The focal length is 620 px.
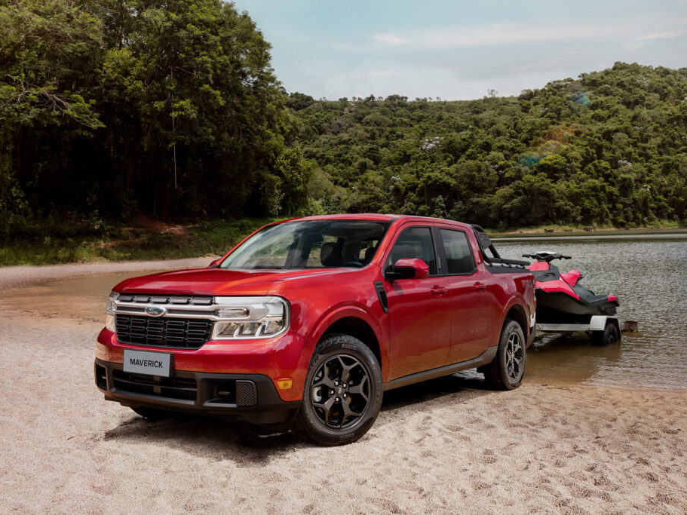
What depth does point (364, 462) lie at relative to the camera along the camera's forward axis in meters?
4.52

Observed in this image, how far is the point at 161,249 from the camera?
36361 mm

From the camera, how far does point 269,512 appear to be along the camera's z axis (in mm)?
3615

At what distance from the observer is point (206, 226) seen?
148 ft

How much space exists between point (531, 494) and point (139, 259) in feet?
107

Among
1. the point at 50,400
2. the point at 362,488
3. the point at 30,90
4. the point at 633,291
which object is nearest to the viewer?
the point at 362,488

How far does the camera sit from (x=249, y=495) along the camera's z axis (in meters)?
3.84

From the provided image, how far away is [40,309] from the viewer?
1490cm

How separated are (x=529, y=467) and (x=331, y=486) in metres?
1.54

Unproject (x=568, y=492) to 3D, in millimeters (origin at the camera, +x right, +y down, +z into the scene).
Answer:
(1468, 1539, 4062)

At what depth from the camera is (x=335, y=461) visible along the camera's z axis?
4.50 meters

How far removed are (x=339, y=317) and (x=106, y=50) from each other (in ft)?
123

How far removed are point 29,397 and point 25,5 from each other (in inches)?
1120

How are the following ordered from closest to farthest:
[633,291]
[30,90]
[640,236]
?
1. [633,291]
2. [30,90]
3. [640,236]

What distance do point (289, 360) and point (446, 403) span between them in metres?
2.82

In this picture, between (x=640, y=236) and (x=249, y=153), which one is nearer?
(x=249, y=153)

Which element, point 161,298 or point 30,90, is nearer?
point 161,298

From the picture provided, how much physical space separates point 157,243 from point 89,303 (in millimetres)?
21034

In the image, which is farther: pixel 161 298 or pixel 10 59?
pixel 10 59

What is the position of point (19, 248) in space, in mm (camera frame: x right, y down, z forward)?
(-15809, -443, 29672)

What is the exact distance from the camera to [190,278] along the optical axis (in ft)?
15.9

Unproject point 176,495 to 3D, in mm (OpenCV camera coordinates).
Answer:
(-1052, 1492, 3840)

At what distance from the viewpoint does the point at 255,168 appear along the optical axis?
47.5 meters
